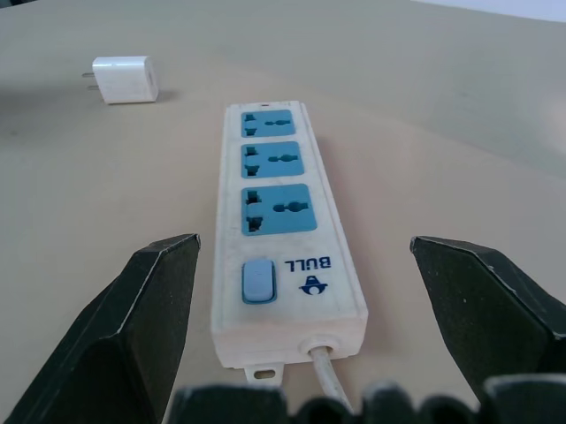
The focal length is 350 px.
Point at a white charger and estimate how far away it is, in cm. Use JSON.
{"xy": [125, 77], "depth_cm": 29.6}
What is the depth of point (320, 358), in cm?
12.8
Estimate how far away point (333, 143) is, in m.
0.26
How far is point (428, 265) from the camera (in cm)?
9.4
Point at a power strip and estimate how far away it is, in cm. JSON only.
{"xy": [287, 298], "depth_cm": 12.3}
